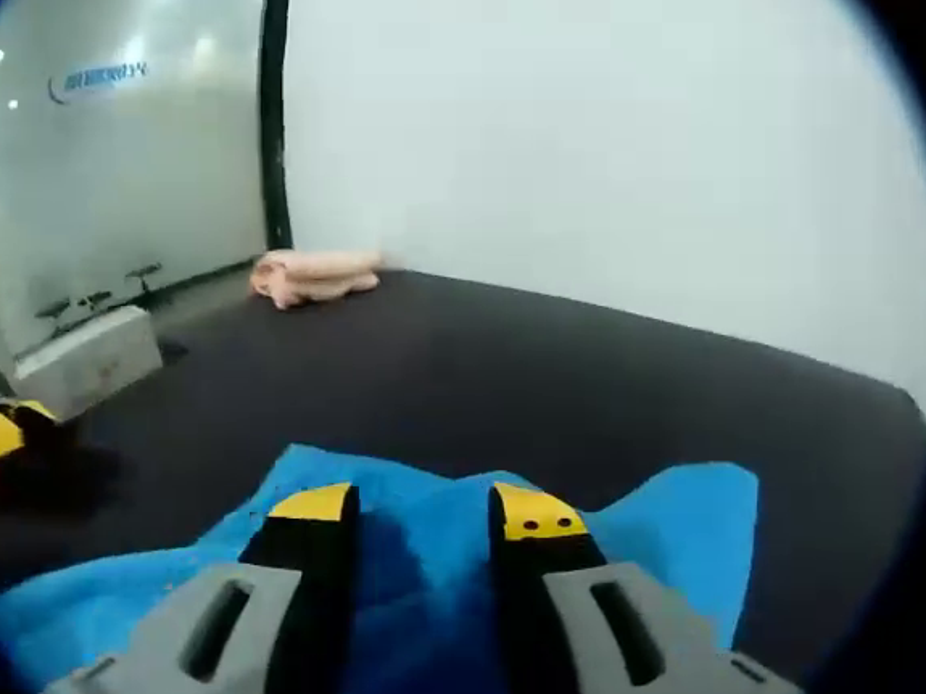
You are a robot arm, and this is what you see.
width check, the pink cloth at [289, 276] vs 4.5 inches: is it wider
No
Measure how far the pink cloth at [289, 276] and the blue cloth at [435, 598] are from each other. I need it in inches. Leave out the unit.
16.1
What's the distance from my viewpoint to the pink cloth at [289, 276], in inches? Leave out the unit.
16.4
